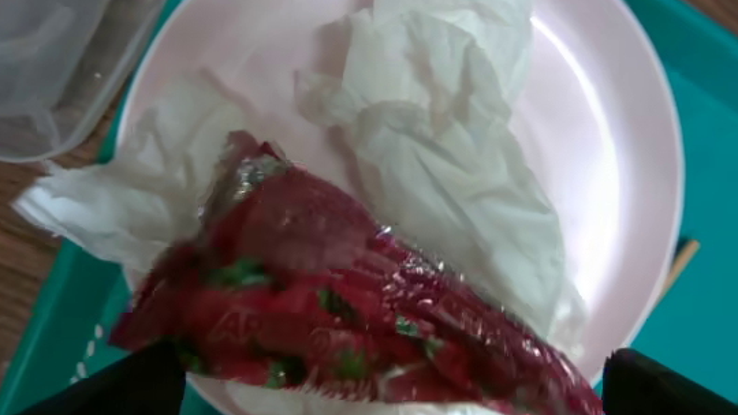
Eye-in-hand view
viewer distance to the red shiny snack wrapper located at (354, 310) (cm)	10.9
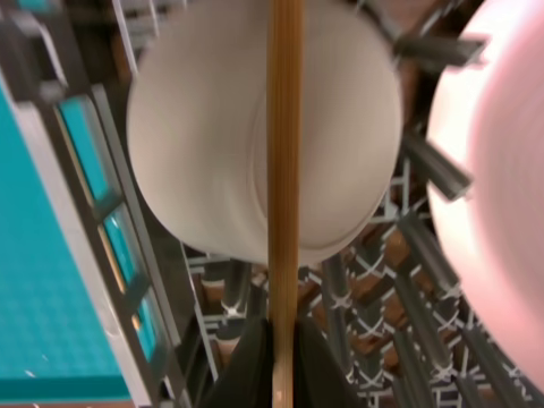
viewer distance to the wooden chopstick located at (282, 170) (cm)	7.9
